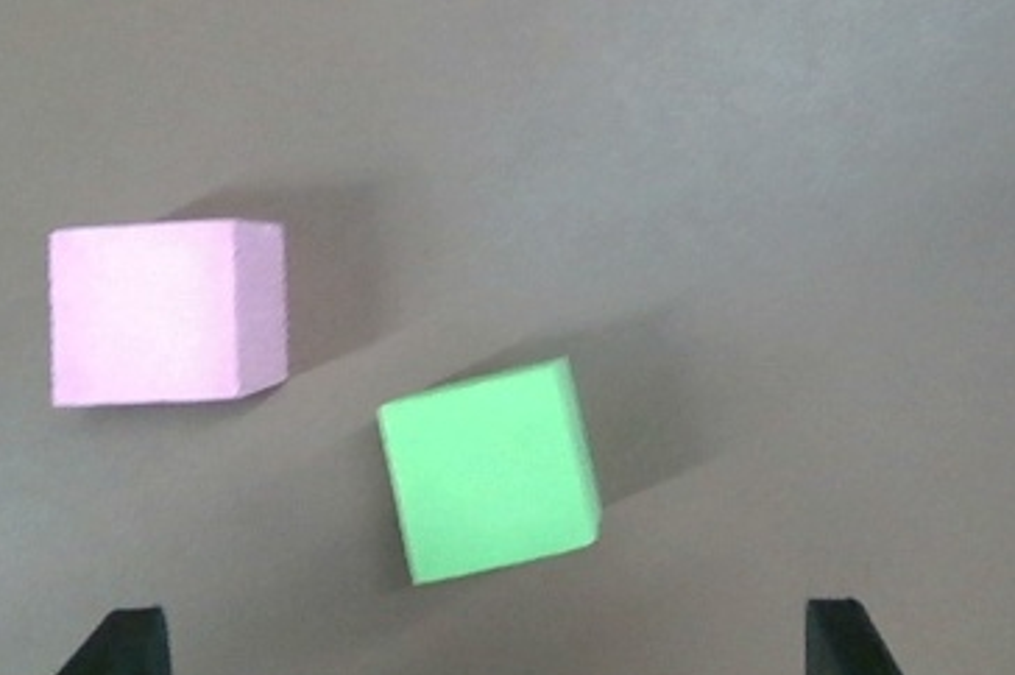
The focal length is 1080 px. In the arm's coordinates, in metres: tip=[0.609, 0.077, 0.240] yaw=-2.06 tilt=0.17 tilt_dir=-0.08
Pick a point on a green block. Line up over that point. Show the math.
Green block: at (492, 472)
Spot straight below the gripper: (565, 433)
Gap right in the picture ≈ -0.024 m
Gap up in the picture ≈ -0.013 m
Picture right, in the arm's axes = (cos(yaw), sin(yaw)) = (cos(-2.06), sin(-2.06)) = (-0.470, -0.883)
Picture up, in the arm's axes = (-sin(yaw), cos(yaw)) = (0.883, -0.470)
Move = gap right × picture right + gap up × picture up = -0.024 × (-0.470, -0.883) + (-0.013) × (0.883, -0.470) = (0.000, 0.027) m
New position = tip + move = (0.609, 0.077) + (0.000, 0.027) = (0.609, 0.104) m
Length of the move = √(0.000² + 0.027²) = 0.027 m
Lined up before the move (within 0.02 m)? 0.027 ≥ 0.02, so no
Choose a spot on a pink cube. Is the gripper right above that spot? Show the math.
Pink cube: at (163, 311)
Spot straight below the gripper: (565, 433)
Gap right in the picture ≈ -0.132 m
Gap up in the picture ≈ 0.041 m
Picture right, in the arm's axes = (cos(yaw), sin(yaw)) = (cos(-2.06), sin(-2.06)) = (-0.470, -0.883)
Picture up, in the arm's axes = (-sin(yaw), cos(yaw)) = (0.883, -0.470)
Move = gap right × picture right + gap up × picture up = -0.132 × (-0.470, -0.883) + 0.041 × (0.883, -0.470) = (0.098, 0.097) m
New position = tip + move = (0.609, 0.077) + (0.098, 0.097) = (0.707, 0.174) m
Length of the move = √(0.098² + 0.097²) = 0.138 m
Lined up (within 0.02 m)? 0.138 ≥ 0.02, so no
